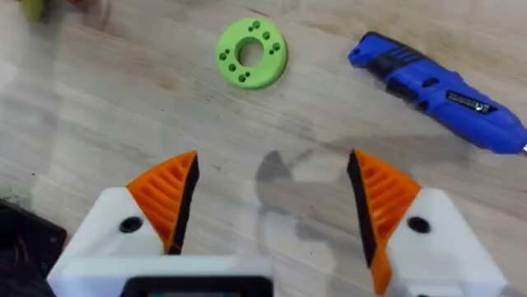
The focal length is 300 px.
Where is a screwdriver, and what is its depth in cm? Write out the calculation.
Location: (432, 87)
Endpoints: (430, 116), (456, 73)
Apparent size = √((456 − 430)² + (116 − 73)²) = 50 px
Actual size ≈ 5.0 cm
Depth = focal length × actual size ÷ apparent size = 300 × 5.0 ÷ 50 = 30.0 cm
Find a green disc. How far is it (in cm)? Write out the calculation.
Location: (249, 30)
Endpoints: (216, 53), (286, 53)
Apparent size = 286 − 216 = 70 px
Actual size ≈ 9.0 cm
Depth = focal length × actual size ÷ apparent size = 300 × 9.0 ÷ 70 = 38.6 cm
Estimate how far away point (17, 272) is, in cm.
43.5
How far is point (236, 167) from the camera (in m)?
0.396
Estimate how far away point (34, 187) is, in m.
0.450
